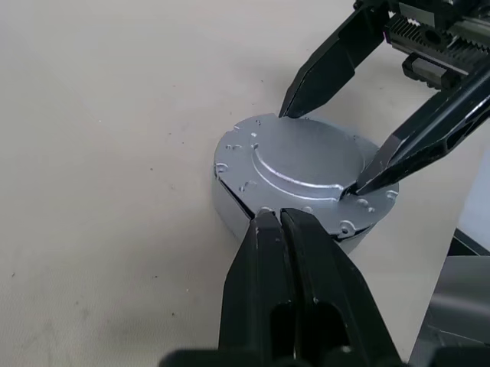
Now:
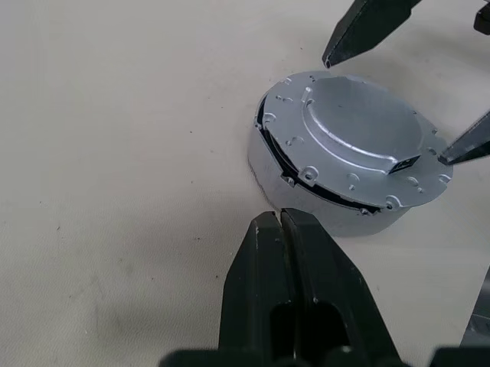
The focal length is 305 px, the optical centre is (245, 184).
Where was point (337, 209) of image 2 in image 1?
hidden
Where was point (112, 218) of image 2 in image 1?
[70, 260]
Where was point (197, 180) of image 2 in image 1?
[157, 217]
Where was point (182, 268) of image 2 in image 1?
[139, 308]
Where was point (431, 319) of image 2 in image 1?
hidden
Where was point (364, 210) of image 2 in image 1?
hidden
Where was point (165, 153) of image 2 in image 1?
[126, 191]
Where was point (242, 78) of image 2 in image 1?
[203, 113]
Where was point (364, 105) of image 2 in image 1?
[312, 142]
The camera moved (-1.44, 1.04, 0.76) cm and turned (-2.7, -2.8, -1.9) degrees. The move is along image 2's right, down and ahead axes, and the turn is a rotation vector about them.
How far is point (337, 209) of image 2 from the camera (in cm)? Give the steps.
Match in image 1: hidden, so can't triangulate
Depth by eye ≈ 12.6 cm
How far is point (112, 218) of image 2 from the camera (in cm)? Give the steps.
Match in image 1: (70, 260)
Lens distortion: small
Without the rotation = (70, 260) rotated by (2.7, 2.8, 1.9) degrees = (89, 238)
Shift in x = 89 - 112 = -23 px
Pixels from centre = 89 - 245 = -156 px
Depth = (focal length · move right - pixels from centre · move ahead) / shift = (305 · (-1.44) - (-156) · 0.76) / (-23) = (-439.2 - (-118.56)) / (-23) = -320.64 / (-23) = 13.9 cm
